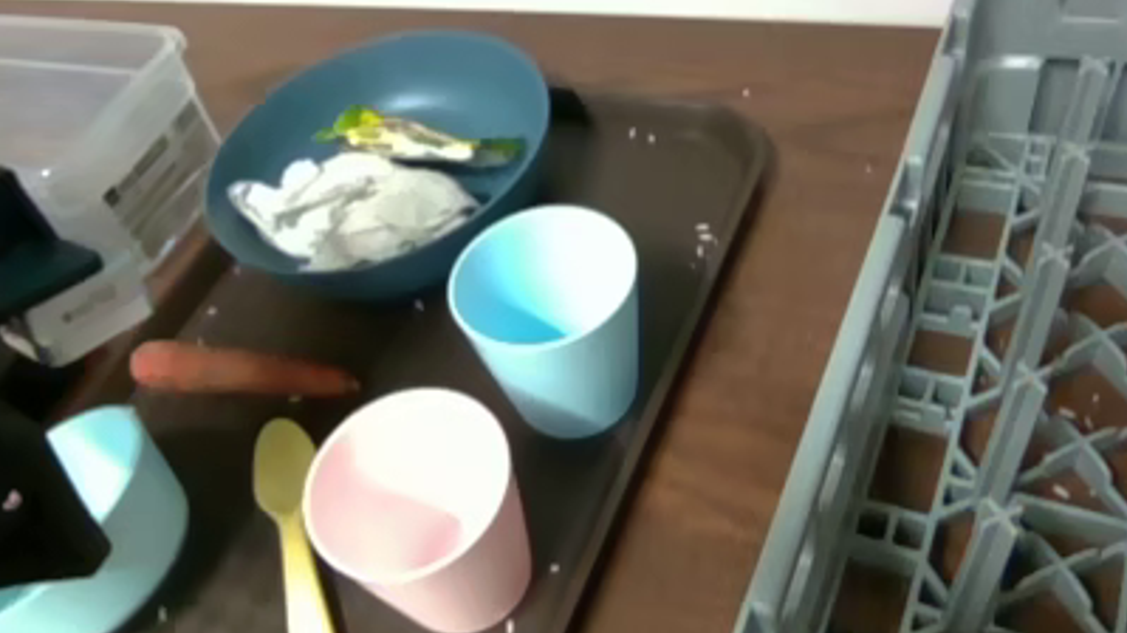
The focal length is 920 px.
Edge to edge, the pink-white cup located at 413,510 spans 75mm.
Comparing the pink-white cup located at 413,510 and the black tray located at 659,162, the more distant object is the black tray.
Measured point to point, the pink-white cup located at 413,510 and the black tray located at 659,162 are 258mm apart.
